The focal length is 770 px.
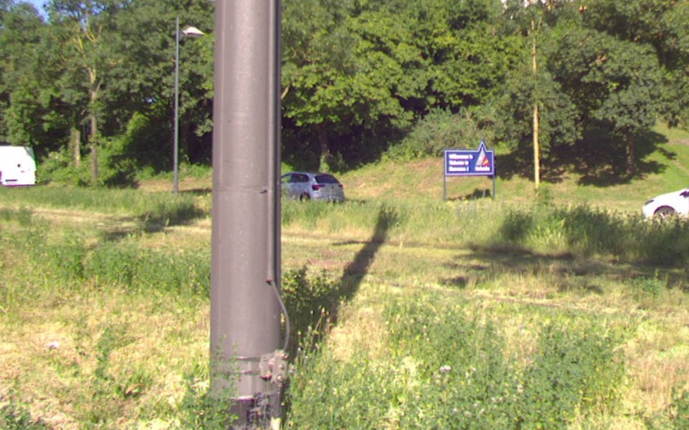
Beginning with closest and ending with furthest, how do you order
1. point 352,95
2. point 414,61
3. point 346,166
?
point 352,95
point 414,61
point 346,166

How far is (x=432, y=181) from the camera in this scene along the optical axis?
118 feet

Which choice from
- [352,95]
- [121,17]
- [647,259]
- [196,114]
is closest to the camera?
[647,259]

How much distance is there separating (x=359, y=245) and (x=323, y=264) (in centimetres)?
234

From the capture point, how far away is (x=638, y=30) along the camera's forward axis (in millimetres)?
27944

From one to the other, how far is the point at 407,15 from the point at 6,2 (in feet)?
65.9

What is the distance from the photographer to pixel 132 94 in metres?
51.1

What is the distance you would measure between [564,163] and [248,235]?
22.2 meters

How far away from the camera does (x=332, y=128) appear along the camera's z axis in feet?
132

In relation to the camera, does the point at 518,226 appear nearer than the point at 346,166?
Yes

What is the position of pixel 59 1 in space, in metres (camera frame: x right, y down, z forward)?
(-10.97, -8.06, 30.20)

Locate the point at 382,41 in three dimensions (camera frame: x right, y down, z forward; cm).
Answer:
(192, -840, 3756)

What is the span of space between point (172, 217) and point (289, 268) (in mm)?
9157

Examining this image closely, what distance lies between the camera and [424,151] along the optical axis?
125 ft

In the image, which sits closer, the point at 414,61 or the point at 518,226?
the point at 518,226

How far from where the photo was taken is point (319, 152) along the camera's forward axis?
42.5m

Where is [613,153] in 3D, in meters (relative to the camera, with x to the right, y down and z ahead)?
(12.22, -2.68, 33.75)

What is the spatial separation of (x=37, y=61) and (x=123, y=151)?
1086 inches

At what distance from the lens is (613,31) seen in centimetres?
2839

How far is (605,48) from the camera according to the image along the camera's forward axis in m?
26.8

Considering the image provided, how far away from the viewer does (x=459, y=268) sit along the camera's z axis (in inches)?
386

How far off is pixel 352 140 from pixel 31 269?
35.8 metres

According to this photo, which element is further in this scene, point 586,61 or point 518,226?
point 586,61
